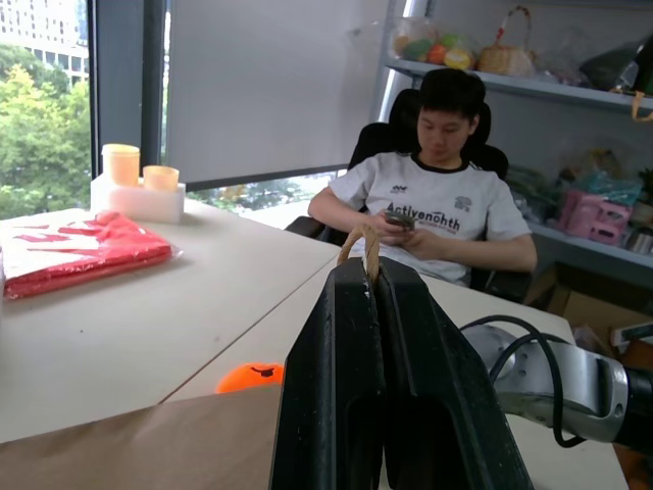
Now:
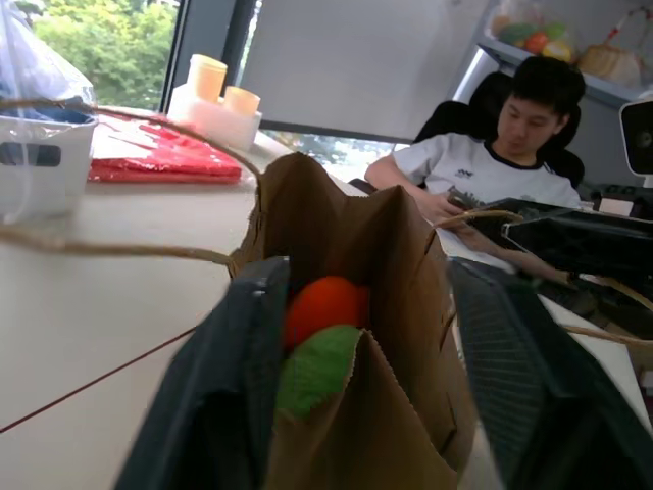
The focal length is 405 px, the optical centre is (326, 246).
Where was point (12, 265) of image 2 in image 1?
out of view
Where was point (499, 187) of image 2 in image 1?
[433, 194]
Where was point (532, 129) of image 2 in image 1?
[448, 135]
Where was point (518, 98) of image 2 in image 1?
[428, 110]
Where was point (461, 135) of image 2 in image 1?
[388, 153]
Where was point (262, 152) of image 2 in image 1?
[194, 220]
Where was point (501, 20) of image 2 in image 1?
[401, 41]
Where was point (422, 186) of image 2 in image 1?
[364, 209]
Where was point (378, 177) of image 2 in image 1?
[319, 210]
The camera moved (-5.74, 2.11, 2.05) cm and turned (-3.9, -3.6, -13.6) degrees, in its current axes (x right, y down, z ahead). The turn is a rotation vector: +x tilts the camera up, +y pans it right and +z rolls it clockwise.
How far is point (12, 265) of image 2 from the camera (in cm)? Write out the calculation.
Match in image 1: out of view, so can't triangulate
Depth ≈ 29.2 cm
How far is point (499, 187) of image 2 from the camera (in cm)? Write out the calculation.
Match in image 1: (433, 194)
Lens distortion: small
Without the rotation = (433, 194) rotated by (3.9, 3.6, 13.6) degrees = (474, 195)
Parallax in x = 474 - 499 = -25 px
Pixels from centre = 474 - 326 = 148 px
Depth = (focal length × move right - pixels from centre × move ahead) / parallax = (405 × (-5.74) - 148 × 2.05) / (-25) = (-2324.7 - 303.4) / (-25) = -2628.1 / (-25) = 105.1 cm
